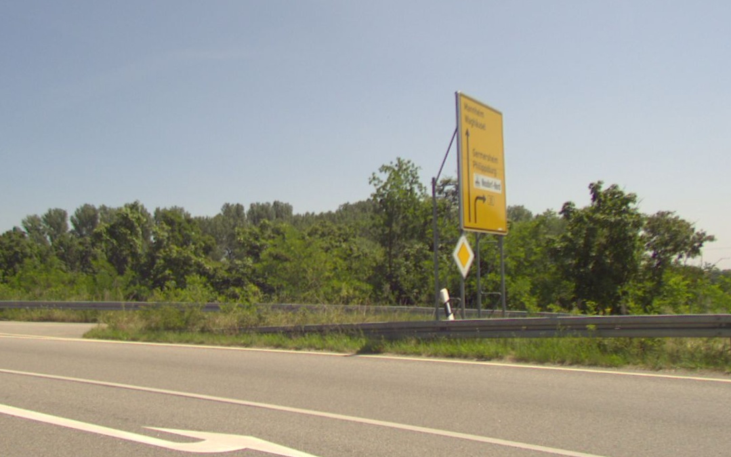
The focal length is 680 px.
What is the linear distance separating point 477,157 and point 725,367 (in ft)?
17.4

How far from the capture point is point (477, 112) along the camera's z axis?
13.1 meters

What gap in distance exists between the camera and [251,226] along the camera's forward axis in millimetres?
28174

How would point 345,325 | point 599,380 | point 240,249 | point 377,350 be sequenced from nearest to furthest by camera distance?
1. point 599,380
2. point 377,350
3. point 345,325
4. point 240,249

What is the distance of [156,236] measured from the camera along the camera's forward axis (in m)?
33.1

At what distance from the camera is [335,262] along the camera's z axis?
23999 mm

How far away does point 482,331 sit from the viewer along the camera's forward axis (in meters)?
11.2

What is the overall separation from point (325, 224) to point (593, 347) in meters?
40.6

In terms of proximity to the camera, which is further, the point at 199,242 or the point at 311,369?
the point at 199,242

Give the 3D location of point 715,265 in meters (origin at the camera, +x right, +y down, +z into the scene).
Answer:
(11.14, 1.21, 24.15)

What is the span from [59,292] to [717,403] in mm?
27919

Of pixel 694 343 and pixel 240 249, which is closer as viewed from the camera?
pixel 694 343

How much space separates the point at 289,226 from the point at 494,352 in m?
19.5

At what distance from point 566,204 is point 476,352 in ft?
49.0

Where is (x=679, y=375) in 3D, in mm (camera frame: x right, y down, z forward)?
(3823, 1787, 9105)

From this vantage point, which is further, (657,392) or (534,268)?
(534,268)

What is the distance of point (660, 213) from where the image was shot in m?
26.7

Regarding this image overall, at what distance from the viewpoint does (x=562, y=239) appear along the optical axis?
74.9ft

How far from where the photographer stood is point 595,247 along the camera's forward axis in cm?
2359

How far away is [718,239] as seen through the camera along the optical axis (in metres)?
25.5

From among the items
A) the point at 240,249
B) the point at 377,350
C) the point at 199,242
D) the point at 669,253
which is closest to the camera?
the point at 377,350

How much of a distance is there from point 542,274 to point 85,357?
56.5ft

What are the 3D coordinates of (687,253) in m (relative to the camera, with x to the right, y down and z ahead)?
(10.82, 0.87, 25.40)
